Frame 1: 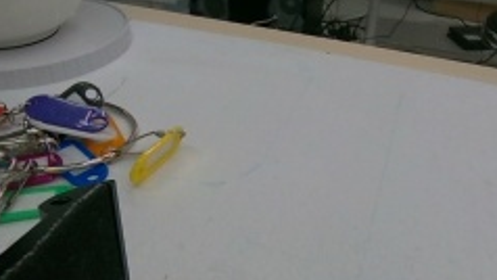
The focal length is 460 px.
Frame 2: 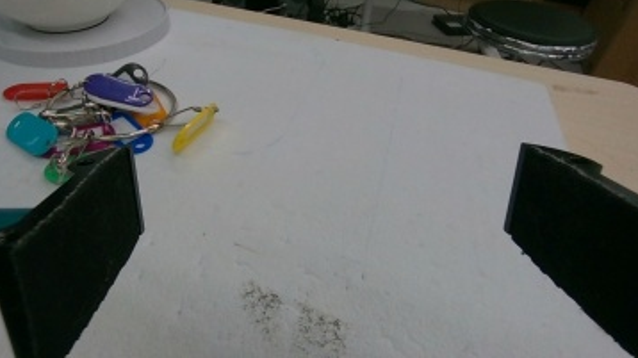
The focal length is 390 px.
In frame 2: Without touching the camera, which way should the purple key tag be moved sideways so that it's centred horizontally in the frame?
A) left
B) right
B) right
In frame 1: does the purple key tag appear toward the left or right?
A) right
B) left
B) left
